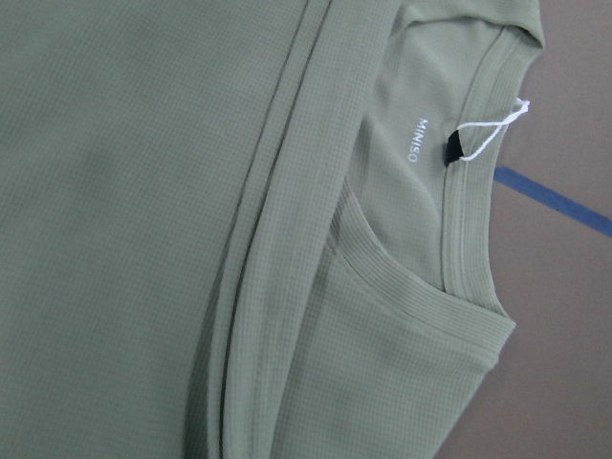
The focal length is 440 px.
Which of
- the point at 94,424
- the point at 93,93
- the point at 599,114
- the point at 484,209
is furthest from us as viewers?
the point at 599,114

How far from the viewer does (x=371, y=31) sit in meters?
0.23

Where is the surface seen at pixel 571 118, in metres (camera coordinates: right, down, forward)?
(0.152, -0.064, 0.255)

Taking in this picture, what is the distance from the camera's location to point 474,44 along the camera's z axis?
247mm

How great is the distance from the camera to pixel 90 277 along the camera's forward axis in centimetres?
18.1

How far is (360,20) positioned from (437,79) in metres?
0.05

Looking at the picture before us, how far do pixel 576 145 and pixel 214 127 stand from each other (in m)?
0.20

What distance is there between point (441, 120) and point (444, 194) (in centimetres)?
4.0

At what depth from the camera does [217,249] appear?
19.7 cm

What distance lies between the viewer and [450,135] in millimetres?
227

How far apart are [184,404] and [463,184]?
0.550ft

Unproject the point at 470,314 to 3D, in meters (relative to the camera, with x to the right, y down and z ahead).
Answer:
(0.079, 0.042, 0.213)

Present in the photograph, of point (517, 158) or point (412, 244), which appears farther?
point (517, 158)

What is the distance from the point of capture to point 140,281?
0.609 ft

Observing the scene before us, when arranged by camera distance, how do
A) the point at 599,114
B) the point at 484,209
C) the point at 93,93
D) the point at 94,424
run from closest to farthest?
1. the point at 94,424
2. the point at 93,93
3. the point at 484,209
4. the point at 599,114

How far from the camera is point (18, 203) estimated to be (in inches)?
7.16

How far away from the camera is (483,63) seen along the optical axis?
0.24 m

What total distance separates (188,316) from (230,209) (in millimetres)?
50

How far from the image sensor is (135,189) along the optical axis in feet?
0.63

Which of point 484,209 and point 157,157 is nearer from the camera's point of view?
point 157,157

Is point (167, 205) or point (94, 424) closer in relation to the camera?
point (94, 424)

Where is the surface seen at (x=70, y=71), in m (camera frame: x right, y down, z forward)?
(-0.104, -0.069, 0.193)

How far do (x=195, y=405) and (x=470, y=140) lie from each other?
0.606 feet
